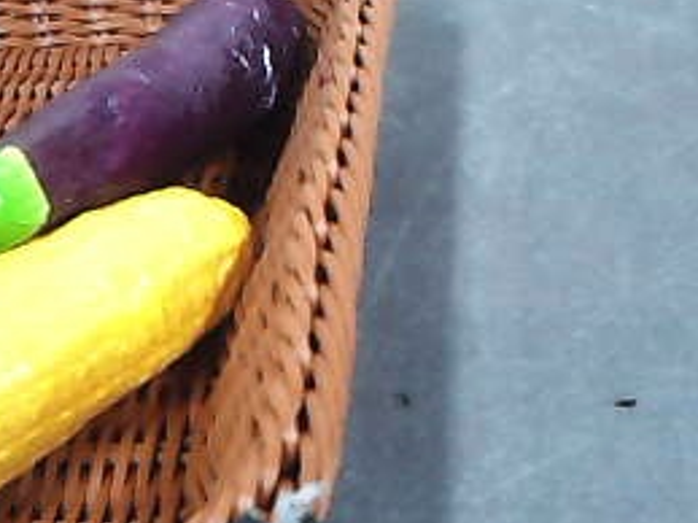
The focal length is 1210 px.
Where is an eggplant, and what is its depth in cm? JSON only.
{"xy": [230, 57], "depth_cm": 31.4}
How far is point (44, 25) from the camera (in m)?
0.40
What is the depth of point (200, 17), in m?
0.32
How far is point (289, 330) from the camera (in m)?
0.21
